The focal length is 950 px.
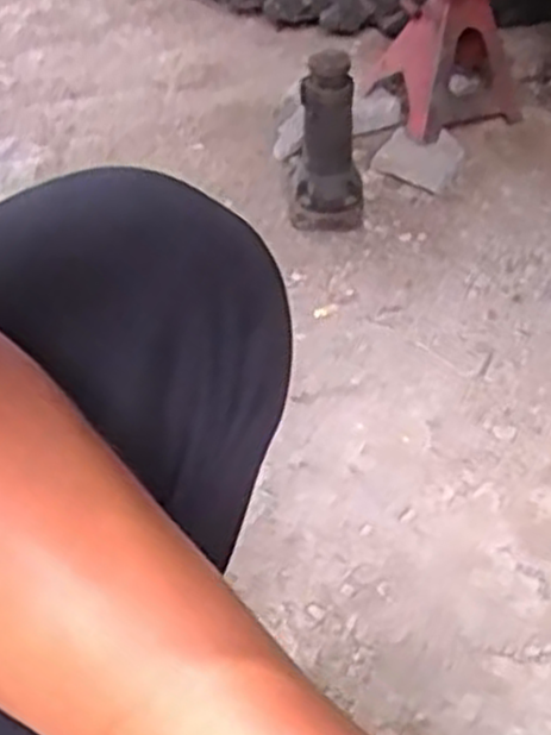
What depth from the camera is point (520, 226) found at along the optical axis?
1.074m

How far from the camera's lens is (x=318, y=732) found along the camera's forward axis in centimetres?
26.3

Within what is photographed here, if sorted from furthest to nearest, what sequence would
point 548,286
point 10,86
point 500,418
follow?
point 10,86 > point 548,286 > point 500,418

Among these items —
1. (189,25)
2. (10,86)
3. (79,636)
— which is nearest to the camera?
(79,636)

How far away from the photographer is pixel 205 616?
272 millimetres

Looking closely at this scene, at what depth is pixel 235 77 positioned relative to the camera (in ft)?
4.390

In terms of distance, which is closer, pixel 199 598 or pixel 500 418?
pixel 199 598

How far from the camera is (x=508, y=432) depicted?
2.771 ft

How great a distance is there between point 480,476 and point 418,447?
60 millimetres

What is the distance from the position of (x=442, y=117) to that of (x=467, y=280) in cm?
24.1

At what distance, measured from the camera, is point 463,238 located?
106.7 cm

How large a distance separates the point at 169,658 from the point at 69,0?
56.76 inches

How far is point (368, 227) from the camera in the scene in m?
1.071

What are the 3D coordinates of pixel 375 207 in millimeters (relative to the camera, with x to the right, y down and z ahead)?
(117, -187, 1098)

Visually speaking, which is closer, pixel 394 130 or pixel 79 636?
pixel 79 636

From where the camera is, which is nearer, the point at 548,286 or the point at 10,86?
the point at 548,286

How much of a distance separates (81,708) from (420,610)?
0.507 meters

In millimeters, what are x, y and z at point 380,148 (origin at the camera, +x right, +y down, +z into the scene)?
(130, -273, 1161)

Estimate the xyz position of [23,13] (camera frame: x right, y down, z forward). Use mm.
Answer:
(-373, -528, 1432)

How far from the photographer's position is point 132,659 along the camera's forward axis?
263 mm

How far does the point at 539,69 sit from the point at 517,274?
51.1 centimetres

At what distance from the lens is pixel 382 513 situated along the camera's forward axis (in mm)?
797

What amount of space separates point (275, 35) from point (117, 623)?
125.3cm
